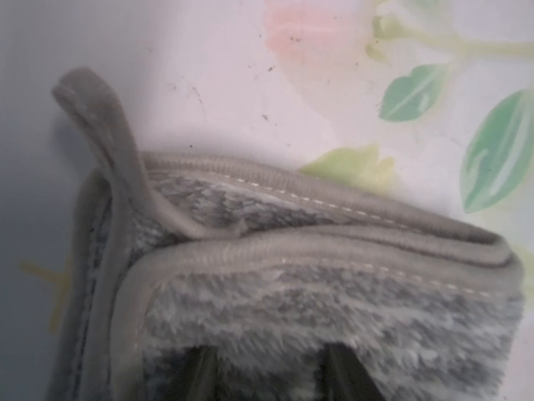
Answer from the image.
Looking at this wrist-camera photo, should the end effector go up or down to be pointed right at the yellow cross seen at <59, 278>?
up

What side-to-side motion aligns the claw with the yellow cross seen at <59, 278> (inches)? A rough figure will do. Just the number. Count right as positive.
-3

